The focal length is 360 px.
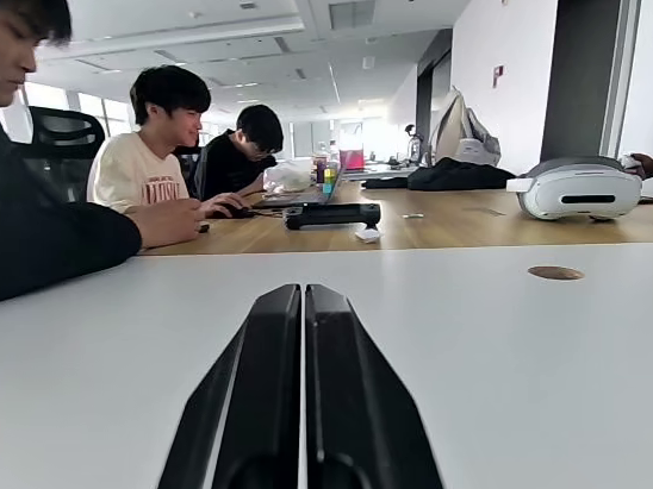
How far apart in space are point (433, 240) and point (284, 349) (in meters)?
0.565

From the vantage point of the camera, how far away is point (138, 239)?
1.833 ft

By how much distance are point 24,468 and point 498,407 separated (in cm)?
25.0

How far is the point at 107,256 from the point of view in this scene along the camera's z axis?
1.660ft

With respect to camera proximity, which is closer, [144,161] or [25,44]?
[25,44]

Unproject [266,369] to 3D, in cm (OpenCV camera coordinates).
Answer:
(-1.1, 2.2, 6.1)

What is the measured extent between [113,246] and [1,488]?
0.408 meters

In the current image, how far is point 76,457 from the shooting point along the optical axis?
17.2 centimetres

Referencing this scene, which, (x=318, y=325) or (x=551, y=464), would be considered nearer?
(x=318, y=325)

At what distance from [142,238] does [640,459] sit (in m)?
0.610

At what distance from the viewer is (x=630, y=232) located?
58.5cm

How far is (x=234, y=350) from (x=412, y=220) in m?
0.754

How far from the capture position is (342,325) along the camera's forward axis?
7.0 centimetres

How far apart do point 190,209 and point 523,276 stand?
0.567 meters

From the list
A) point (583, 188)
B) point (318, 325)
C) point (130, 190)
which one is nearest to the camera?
point (318, 325)

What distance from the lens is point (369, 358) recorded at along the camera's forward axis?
2.51 inches

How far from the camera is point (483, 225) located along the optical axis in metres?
0.696

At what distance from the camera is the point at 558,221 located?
27.34 inches

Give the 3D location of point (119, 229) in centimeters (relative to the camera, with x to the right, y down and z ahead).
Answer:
(-30.5, -2.2, 52.8)

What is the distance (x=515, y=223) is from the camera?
0.704 meters

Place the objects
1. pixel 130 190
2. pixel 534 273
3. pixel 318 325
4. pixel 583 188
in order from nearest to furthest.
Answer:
pixel 318 325 < pixel 534 273 < pixel 583 188 < pixel 130 190

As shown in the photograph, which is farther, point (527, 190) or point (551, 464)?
point (527, 190)

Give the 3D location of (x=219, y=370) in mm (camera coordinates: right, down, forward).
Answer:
(-19, 23, 62)
